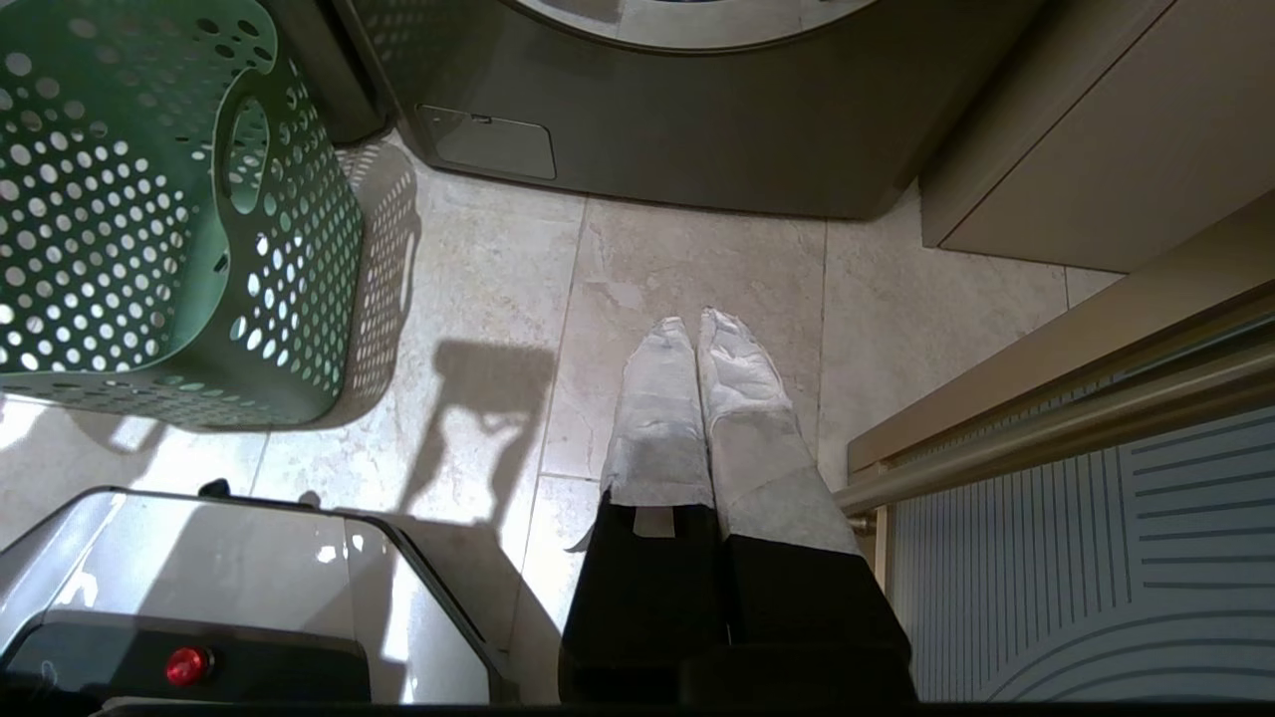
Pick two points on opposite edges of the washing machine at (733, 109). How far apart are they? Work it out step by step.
True size ≈ 63.1 cm
Opposite edges: (396, 109), (962, 109)
Size in the image = 962 - 396 = 566 px
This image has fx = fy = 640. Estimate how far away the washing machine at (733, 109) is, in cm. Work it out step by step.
Distance from the camera = focal length × true size / size in the image = 640 × 63.1 / 566 = 71.3 cm
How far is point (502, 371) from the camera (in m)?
0.799
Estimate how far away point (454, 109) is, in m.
0.735
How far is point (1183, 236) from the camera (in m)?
0.749
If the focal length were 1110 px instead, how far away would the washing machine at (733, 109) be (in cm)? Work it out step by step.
Distance from the camera = focal length × true size / size in the image = 1110 × 63.1 / 566 = 123.7 cm
